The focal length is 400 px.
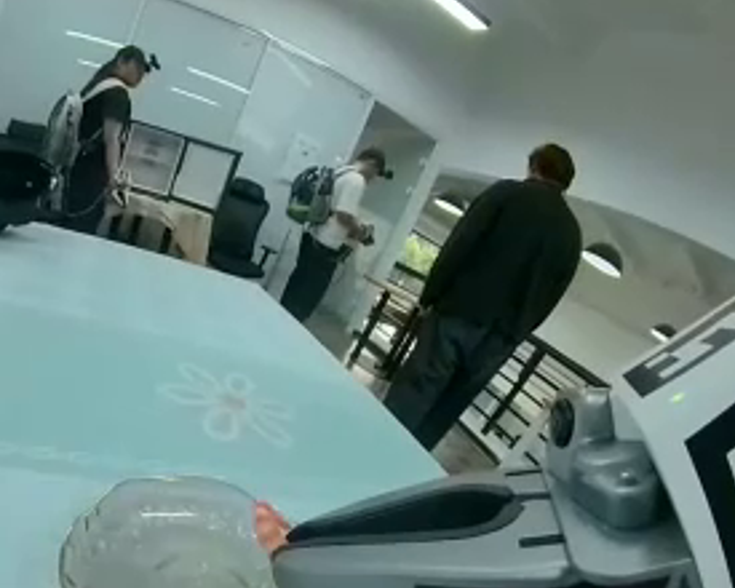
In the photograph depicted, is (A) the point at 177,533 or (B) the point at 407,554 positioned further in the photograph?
(A) the point at 177,533

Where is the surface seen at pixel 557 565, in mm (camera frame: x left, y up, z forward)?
(-55, -64, 94)

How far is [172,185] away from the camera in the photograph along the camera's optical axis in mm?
2680

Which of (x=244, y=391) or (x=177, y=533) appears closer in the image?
(x=177, y=533)

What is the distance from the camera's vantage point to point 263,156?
3.781 m

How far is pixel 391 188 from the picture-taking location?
196.57 inches

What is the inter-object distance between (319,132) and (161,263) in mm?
3482

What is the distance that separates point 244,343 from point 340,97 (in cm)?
393.3

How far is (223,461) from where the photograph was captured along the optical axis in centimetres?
29.3

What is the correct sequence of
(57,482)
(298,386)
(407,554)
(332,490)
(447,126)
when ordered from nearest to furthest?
(407,554), (57,482), (332,490), (298,386), (447,126)

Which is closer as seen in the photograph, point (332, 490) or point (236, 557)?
point (236, 557)

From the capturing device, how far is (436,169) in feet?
15.804

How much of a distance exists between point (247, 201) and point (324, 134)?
3.532ft

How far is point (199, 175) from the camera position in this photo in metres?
2.689

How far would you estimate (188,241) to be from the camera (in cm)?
271.8

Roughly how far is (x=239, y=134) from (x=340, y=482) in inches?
148.58

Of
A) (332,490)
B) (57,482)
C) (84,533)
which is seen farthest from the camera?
(332,490)

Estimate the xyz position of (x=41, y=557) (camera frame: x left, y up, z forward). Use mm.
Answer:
(157, -125, 126)

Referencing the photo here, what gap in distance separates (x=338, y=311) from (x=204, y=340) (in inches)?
168.25

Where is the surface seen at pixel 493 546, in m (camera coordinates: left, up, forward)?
(-0.042, -0.069, 0.108)

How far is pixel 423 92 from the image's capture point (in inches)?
172.94

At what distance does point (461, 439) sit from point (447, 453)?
0.522 meters

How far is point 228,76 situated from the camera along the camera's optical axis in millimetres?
3416
